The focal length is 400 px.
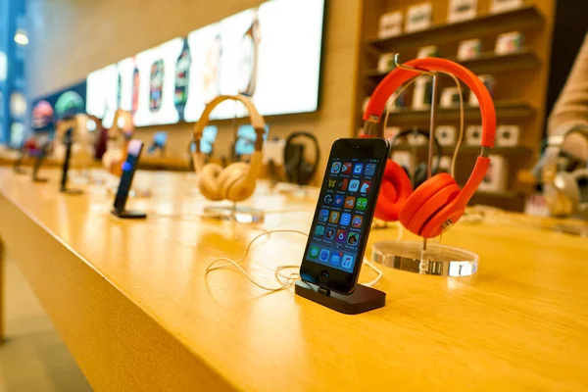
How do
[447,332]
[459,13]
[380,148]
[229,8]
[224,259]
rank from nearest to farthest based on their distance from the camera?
1. [447,332]
2. [380,148]
3. [224,259]
4. [459,13]
5. [229,8]

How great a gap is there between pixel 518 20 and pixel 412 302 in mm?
2416

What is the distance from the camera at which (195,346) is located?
0.26 m

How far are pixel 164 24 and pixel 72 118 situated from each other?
357 centimetres

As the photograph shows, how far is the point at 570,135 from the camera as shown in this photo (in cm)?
108

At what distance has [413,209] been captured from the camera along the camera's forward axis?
501mm

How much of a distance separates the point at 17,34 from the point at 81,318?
12.7 m

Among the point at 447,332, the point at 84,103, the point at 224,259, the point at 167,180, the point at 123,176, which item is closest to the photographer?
the point at 447,332

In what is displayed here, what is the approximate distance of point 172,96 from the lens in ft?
15.4

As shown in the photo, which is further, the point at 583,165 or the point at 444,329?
the point at 583,165

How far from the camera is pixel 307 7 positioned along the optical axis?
3.13 meters

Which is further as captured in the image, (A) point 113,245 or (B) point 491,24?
(B) point 491,24

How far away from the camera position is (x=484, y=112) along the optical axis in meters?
0.47

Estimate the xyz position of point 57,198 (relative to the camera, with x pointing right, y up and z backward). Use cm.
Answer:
(-65, -1, -110)

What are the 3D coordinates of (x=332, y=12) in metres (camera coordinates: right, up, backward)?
(0.30, 1.41, -3.09)

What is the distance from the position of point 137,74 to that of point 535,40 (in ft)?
15.6

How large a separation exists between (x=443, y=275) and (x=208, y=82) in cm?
396

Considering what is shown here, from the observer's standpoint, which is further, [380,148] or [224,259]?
[224,259]

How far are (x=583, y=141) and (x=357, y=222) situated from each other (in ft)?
3.27

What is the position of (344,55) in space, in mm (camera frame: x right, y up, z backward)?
(376, 1048, -2996)

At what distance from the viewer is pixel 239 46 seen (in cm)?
376

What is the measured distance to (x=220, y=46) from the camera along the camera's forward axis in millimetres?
3961

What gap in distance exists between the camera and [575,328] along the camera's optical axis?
1.12ft
